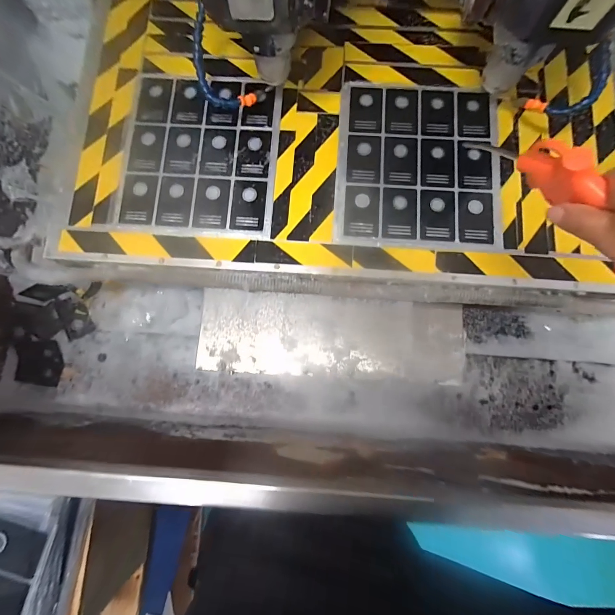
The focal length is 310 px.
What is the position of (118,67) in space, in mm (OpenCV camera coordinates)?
(-352, -448, 577)

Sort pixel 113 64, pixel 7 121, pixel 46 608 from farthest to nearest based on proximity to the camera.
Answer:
1. pixel 7 121
2. pixel 113 64
3. pixel 46 608

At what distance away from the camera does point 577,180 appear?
24.5 centimetres

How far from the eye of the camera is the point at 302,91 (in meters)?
0.569

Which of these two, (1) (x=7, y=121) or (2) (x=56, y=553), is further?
(1) (x=7, y=121)

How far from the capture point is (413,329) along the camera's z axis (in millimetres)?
558

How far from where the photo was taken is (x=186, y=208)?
54.0cm

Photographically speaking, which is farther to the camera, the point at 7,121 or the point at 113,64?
the point at 7,121

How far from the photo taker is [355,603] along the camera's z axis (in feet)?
1.223

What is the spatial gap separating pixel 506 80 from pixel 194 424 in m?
0.855

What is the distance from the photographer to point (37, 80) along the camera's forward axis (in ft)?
2.308

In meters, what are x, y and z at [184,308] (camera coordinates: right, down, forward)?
(-0.281, 0.001, 0.707)

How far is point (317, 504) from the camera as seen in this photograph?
422 millimetres

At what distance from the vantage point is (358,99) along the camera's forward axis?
0.566 meters

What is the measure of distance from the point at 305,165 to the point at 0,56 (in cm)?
67.5

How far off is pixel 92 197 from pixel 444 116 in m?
0.646

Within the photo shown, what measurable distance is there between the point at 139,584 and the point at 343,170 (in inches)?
36.96

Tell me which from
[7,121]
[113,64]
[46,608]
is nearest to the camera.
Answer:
[46,608]

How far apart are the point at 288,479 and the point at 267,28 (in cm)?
63.0

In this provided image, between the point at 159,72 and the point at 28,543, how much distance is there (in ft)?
2.618

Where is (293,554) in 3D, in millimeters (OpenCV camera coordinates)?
(-18, 317, 396)

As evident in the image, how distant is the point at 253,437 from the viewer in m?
0.604

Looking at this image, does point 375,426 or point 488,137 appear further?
point 375,426
